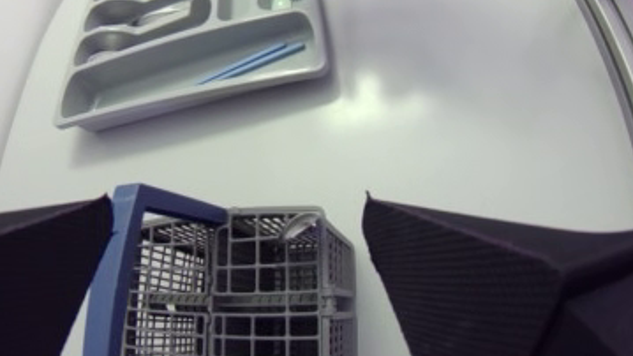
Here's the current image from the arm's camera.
Question: Depth estimate for the point at (478, 235), please. Report lengths in cm. Answer in a sentence.
Answer: The distance from the camera to the point at (478, 235) comes out to 6.7 cm.

Question: Estimate the real-world distance between the point at (552, 184) and the point at (478, 235). Report lengths in cm. Answer in a sentence.
Answer: A string stretched from the point at (552, 184) to the point at (478, 235) would measure 30.6 cm.

Question: How far off is the point at (74, 170) from whoever took this picture? Report lengths in cm. Answer in a sentence.
Answer: The distance from the camera to the point at (74, 170) is 47.5 cm.

Question: How far away does the point at (552, 184) sit from the point where this was shot? Report lengths in cm. Answer in a sentence.
Answer: As far as I can tell, the point at (552, 184) is 31.2 cm from the camera.

